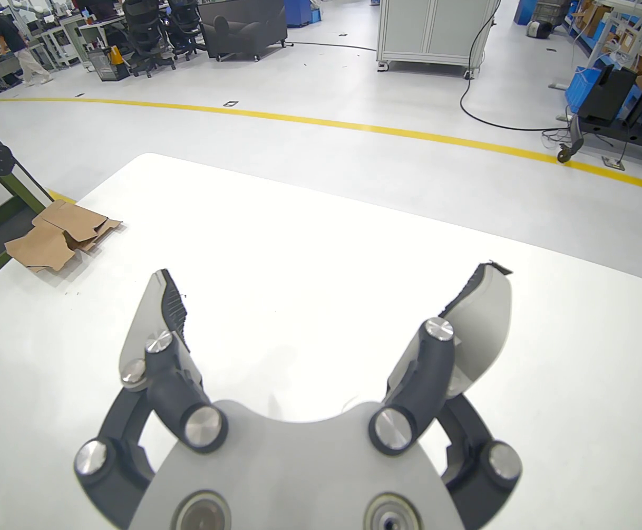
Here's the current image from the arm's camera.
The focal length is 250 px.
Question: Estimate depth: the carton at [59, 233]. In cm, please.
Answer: About 39 centimetres.

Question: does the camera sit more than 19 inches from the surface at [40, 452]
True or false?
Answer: False.

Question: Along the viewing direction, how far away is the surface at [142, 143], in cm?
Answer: About 178 centimetres.

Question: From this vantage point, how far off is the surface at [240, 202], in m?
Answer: About 0.46 metres.

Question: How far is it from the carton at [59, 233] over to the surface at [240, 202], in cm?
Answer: About 31 centimetres.

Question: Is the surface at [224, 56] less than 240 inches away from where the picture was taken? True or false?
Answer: True.

